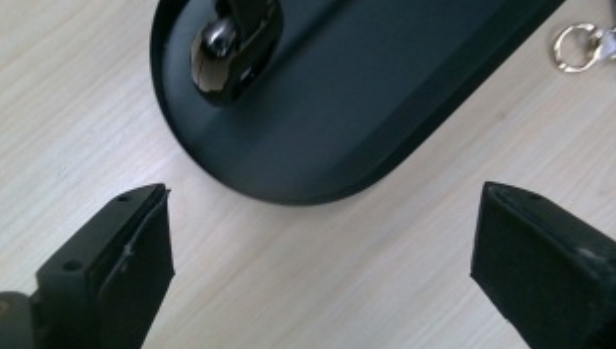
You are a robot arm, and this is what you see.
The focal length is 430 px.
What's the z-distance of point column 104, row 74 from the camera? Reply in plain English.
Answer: The camera sees point column 104, row 74 at a depth of 236 millimetres.
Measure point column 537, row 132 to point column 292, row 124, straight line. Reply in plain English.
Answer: The segment joining point column 537, row 132 and point column 292, row 124 has a length of 152 millimetres.
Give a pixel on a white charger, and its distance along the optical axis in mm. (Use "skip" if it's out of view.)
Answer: skip
